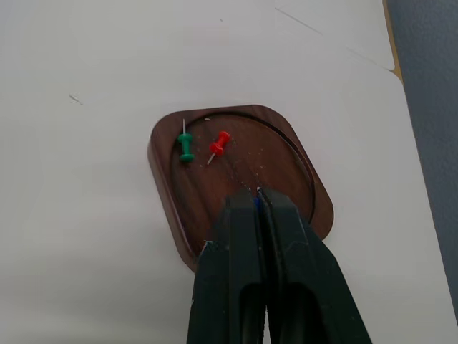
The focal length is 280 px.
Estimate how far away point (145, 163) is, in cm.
15.3
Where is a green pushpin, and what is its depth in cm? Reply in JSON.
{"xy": [187, 146], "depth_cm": 15.1}
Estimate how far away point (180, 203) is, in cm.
13.9
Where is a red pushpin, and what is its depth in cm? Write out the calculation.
Location: (218, 145)
Opposite edges: (209, 164), (225, 131)
Size in pixels = sqrt((225 - 209)^2 + (164 - 131)^2) = 37 px
True size: about 2.2 cm
Distance = focal length * true size / size in pixels = 280 * 2.2 / 37 = 16.6 cm
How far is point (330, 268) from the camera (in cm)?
6.2
